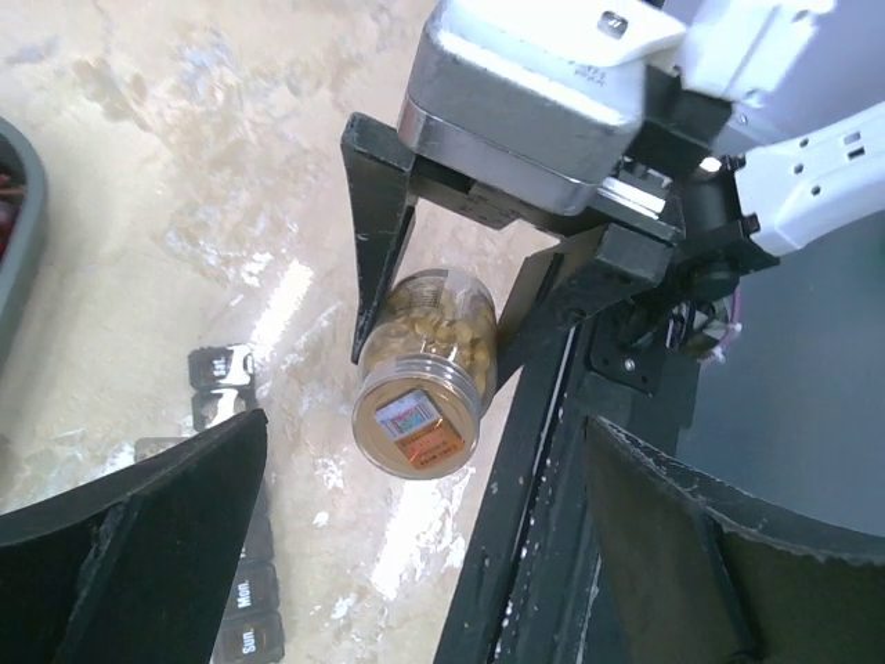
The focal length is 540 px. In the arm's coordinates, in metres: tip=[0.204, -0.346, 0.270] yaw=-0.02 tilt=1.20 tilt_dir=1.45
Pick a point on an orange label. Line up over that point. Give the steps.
Orange label: at (434, 443)
Going straight down, the gripper lands at: (408, 436)
Error right in the picture ≈ 0.008 m
Error up in the picture ≈ -0.002 m
Picture right, in the arm's axes = (cos(yaw), sin(yaw)) = (cos(-0.02), sin(-0.02)) = (1.000, -0.020)
Picture up, in the arm's axes = (-sin(yaw), cos(yaw)) = (0.020, 1.000)
Move = error right · picture right + error up · picture up = 0.008 · (1.000, -0.020) + (-0.002) · (0.020, 1.000) = (0.008, -0.002) m
Target = tip + move = (0.204, -0.346) + (0.008, -0.002) = (0.212, -0.348) m
Length of the move = √(0.008² + (-0.002)²) = 0.008 m
Lined up to begin with (within 0.02 m)? 0.008 < 0.02, so yes
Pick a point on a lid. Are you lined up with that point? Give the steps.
Lid: at (419, 404)
Going straight down, the gripper lands at: (408, 436)
Error right in the picture ≈ 0.002 m
Error up in the picture ≈ 0.008 m
Picture right, in the arm's axes = (cos(yaw), sin(yaw)) = (cos(-0.02), sin(-0.02)) = (1.000, -0.020)
Picture up, in the arm's axes = (-sin(yaw), cos(yaw)) = (0.020, 1.000)
Move = error right · picture right + error up · picture up = 0.002 · (1.000, -0.020) + 0.008 · (0.020, 1.000) = (0.002, 0.008) m
Target = tip + move = (0.204, -0.346) + (0.002, 0.008) = (0.206, -0.338) m
Length of the move = √(0.002² + 0.008²) = 0.008 m
Lined up (within 0.02 m)? 0.008 < 0.02, so yes
